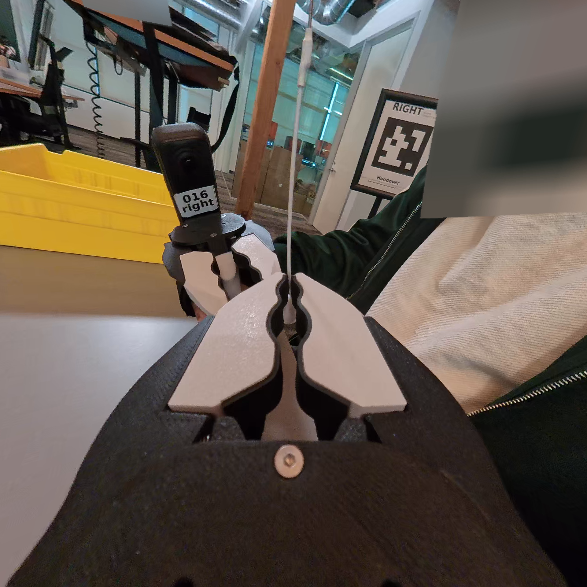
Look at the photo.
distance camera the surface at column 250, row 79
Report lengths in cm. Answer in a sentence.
The surface at column 250, row 79 has a depth from the camera of 420 cm.
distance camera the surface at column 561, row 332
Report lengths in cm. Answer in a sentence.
The surface at column 561, row 332 has a depth from the camera of 20 cm.
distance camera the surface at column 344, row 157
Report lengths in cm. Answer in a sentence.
The surface at column 344, row 157 has a depth from the camera of 352 cm.
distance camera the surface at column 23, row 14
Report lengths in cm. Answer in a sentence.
The surface at column 23, row 14 has a depth from the camera of 413 cm.
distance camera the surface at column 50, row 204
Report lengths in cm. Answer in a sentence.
The surface at column 50, row 204 has a depth from the camera of 31 cm.
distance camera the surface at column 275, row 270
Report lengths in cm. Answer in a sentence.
The surface at column 275, row 270 has a depth from the camera of 19 cm.
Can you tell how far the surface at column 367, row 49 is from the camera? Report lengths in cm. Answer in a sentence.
From where the picture was taken, the surface at column 367, row 49 is about 315 cm away.
